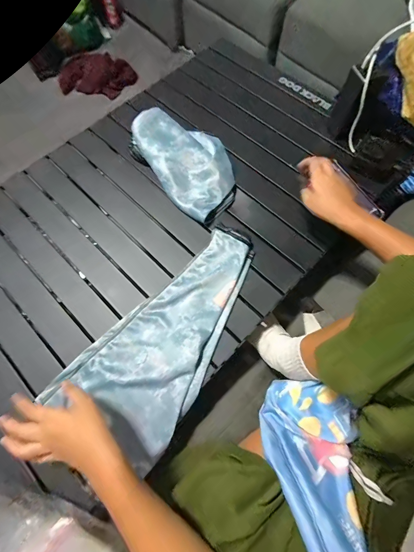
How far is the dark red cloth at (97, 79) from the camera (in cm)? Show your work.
Edges: (60, 71), (137, 80)
Actual size ≈ 37.6 cm
Size in pixels = √((137 - 60)² + (80 - 71)²) = 78 px
Focal length ≈ 270 px
Distance from the camera = focal length × actual size / size in pixels = 270 × 37.6 / 78 = 130.2 cm
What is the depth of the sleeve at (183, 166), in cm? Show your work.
Edges: (144, 109), (227, 208)
Actual size ≈ 26.9 cm
Size in pixels = √((227 - 144)² + (208 - 109)²) = 129 px
Distance from the camera = focal length × actual size / size in pixels = 270 × 26.9 / 129 = 56.3 cm
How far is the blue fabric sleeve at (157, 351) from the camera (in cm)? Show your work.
Edges: (248, 238), (111, 430)
Actual size ≈ 40.0 cm
Size in pixels = √((248 - 111)² + (430 - 238)²) = 236 px
Distance from the camera = focal length × actual size / size in pixels = 270 × 40.0 / 236 = 45.8 cm
